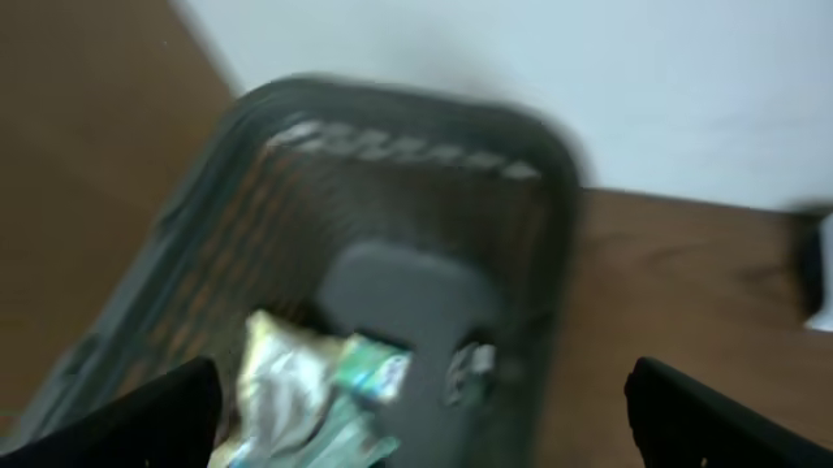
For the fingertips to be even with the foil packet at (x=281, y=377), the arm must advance 22.9 centimetres.
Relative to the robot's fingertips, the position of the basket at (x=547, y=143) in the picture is higher.
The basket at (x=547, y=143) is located 26.0 centimetres from the end effector's fingertips.
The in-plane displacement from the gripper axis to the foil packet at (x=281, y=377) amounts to 13.1 centimetres left and 22.7 centimetres down.
